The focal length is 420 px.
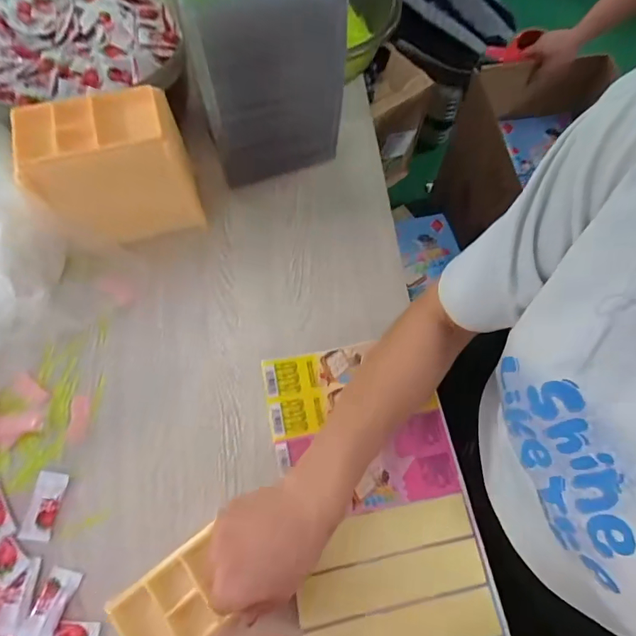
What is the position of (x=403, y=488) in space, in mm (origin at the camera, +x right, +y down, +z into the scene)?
(83, 165, 396)

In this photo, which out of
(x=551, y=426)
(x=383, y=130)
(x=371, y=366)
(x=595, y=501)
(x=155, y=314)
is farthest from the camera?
(x=383, y=130)

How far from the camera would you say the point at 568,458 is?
0.917 feet

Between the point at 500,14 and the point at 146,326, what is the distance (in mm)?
1393

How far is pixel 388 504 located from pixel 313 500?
107 millimetres

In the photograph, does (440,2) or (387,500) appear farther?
(440,2)

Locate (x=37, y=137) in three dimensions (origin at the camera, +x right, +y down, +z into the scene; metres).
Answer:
(-0.248, -0.159, 0.389)

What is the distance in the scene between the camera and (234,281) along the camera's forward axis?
19.17 inches

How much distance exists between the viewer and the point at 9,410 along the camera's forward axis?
1.387 feet

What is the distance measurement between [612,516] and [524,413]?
0.267 ft

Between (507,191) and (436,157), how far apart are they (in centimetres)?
26.7

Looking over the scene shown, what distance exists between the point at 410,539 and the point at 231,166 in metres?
0.436

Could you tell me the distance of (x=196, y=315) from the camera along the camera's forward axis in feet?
1.541

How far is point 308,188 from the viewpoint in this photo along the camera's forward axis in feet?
1.726

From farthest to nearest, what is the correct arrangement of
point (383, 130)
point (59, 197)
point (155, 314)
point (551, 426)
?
point (383, 130) > point (155, 314) > point (59, 197) > point (551, 426)

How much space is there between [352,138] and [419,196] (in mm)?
931

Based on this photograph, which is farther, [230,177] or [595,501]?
[230,177]

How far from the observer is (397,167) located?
1.316m

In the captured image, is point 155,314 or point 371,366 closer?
point 371,366

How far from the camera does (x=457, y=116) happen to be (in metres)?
1.269

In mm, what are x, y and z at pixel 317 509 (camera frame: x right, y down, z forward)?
(0, 146, 314)

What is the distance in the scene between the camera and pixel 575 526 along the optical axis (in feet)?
0.860

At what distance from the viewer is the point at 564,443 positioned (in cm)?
27.6
